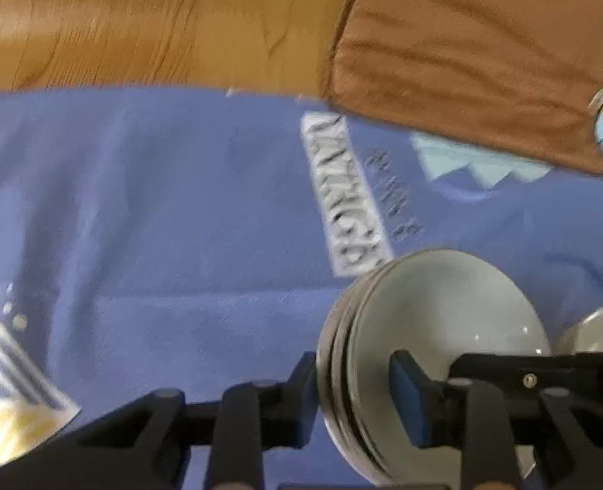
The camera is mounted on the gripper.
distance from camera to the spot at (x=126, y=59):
15.0 inches.
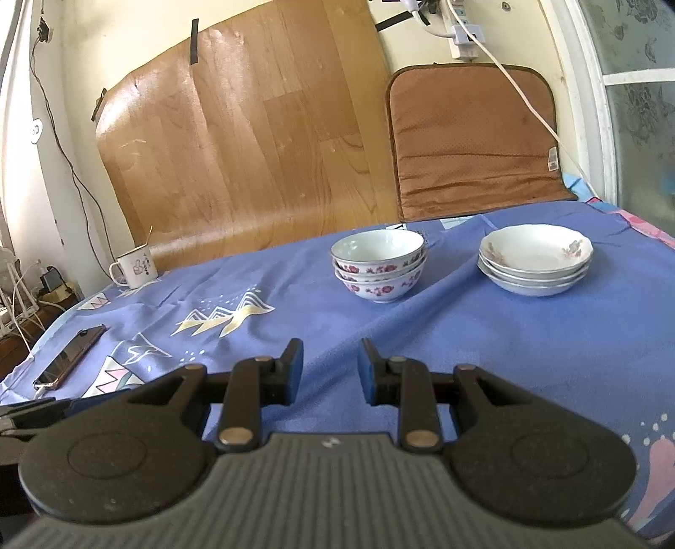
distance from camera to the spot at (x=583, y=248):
8.9 inches.
